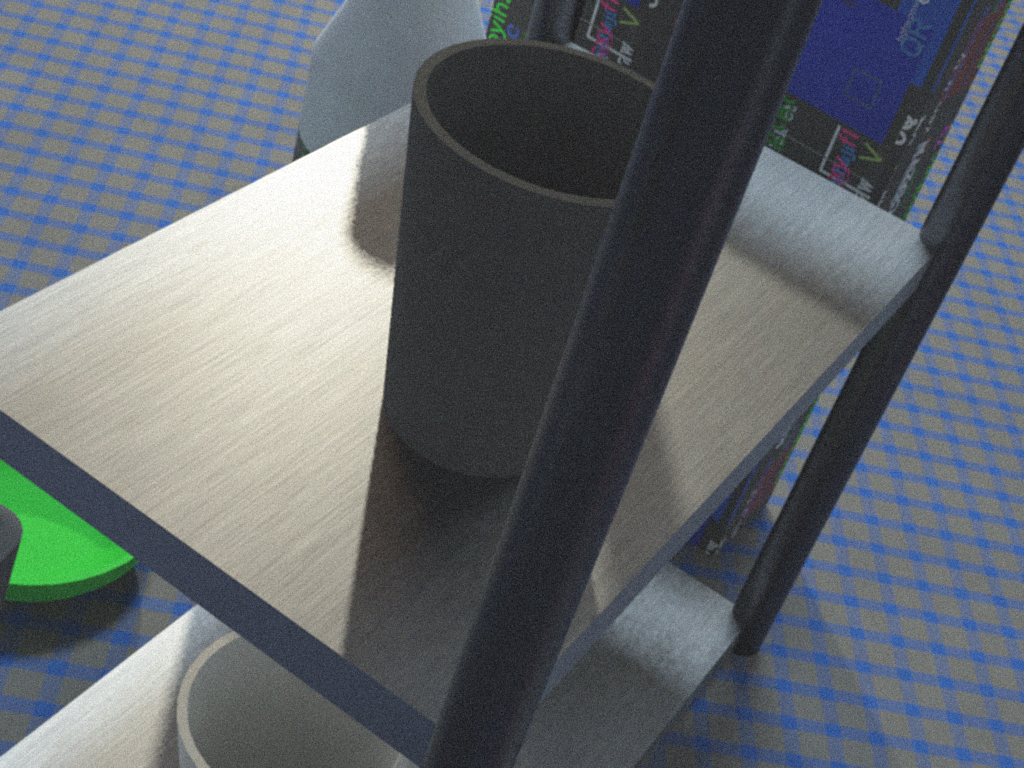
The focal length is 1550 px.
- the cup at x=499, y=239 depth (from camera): 0.348 meters.
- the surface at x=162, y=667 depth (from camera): 0.588 meters.
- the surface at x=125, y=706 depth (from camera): 0.571 meters.
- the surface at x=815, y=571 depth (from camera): 0.744 meters.
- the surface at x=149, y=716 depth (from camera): 0.570 meters.
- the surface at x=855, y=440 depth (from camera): 0.608 meters.
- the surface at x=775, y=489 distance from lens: 0.783 meters.
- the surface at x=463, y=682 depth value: 0.316 meters.
